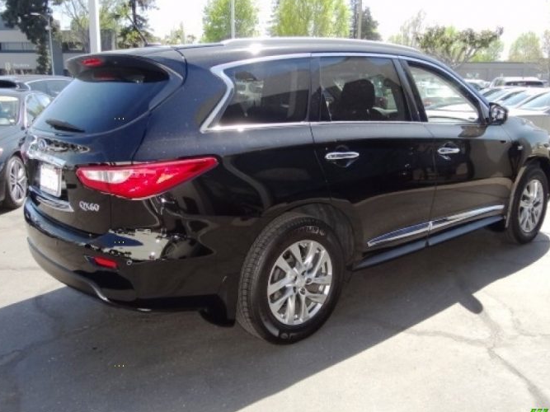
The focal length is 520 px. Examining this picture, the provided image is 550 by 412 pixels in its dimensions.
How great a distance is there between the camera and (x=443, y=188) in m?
4.06

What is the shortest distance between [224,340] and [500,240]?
11.1 feet

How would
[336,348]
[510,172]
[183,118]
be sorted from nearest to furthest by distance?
[183,118] → [336,348] → [510,172]

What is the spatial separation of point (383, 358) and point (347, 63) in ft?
6.42

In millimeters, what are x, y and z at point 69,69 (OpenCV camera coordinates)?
(-1398, -930, 3526)

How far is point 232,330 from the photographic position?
351cm

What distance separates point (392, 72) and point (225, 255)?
197 cm

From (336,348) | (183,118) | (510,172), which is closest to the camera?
(183,118)

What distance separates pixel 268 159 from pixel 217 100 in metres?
0.43

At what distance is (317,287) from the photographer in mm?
3338

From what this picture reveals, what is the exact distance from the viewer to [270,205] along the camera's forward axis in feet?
9.65

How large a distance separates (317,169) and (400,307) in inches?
54.1

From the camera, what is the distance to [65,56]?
64.5m

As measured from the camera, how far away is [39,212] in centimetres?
322

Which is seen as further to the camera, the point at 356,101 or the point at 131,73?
the point at 356,101

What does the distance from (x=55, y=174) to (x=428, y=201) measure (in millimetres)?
2630

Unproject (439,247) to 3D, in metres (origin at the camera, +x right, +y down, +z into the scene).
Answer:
(1.63, 0.41, 5.14)

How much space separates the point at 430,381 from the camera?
2.91m

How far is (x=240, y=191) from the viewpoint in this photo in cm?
283

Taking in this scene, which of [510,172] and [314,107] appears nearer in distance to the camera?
[314,107]

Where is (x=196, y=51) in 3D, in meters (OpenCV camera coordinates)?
(-0.46, -0.91, 3.03)

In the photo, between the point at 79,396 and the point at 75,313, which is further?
the point at 75,313

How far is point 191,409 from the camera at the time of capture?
2.68 m
